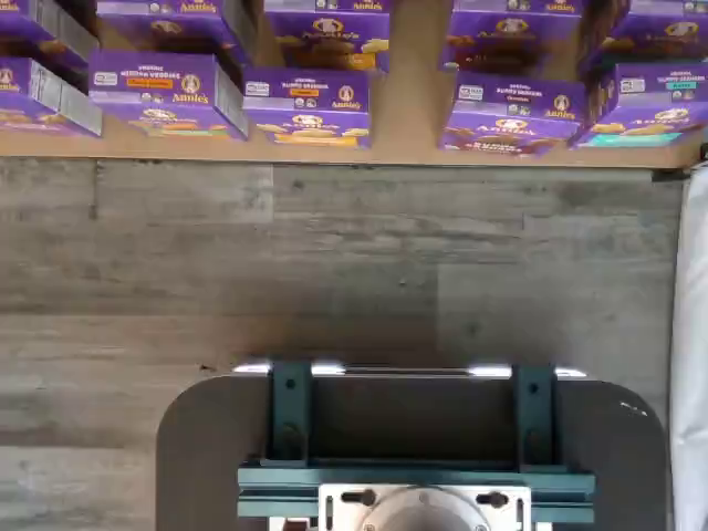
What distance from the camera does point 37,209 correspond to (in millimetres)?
1012

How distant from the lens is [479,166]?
0.944 meters

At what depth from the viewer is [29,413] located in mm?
1017

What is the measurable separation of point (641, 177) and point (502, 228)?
21.1 centimetres

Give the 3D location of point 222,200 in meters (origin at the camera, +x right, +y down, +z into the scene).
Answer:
(-0.211, -0.116, 1.004)

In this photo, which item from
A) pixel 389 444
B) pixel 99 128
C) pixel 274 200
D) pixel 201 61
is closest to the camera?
pixel 389 444

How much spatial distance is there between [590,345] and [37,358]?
829 millimetres

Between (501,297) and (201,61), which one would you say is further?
(501,297)

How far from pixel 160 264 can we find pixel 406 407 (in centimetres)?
50.9

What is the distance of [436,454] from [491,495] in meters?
0.086

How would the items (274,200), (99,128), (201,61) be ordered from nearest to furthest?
(201,61)
(99,128)
(274,200)

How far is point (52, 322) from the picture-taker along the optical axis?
1.013 metres

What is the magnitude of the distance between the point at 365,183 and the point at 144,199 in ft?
1.096

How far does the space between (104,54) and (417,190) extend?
461 mm

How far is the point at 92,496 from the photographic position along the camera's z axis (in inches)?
39.98

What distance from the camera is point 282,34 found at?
79.5 cm

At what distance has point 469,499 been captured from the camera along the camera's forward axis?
0.592 metres

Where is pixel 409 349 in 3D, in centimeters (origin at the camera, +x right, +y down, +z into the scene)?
(7.0, 10.7, 99.7)

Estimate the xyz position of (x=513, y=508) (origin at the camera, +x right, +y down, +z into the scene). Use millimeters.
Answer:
(132, 202, 588)

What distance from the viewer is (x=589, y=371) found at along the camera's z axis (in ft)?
3.251

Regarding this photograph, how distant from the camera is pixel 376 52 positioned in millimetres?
834

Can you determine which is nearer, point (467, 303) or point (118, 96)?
point (118, 96)

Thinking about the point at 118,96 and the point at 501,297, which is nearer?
the point at 118,96
